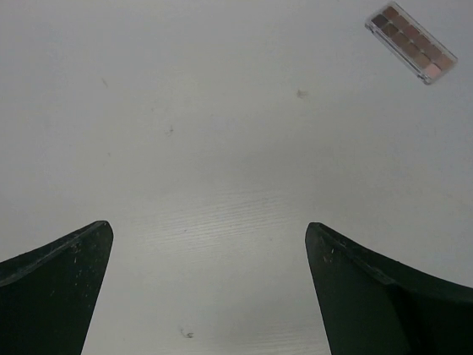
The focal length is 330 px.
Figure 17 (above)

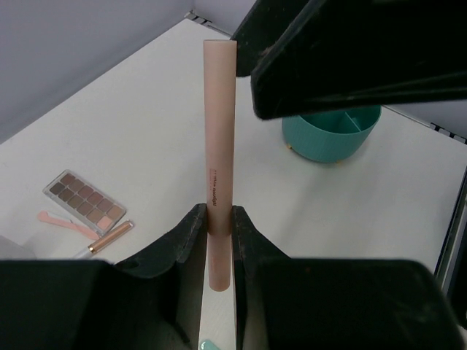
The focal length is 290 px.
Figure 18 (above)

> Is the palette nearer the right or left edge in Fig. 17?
right
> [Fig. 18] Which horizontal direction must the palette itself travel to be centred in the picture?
right
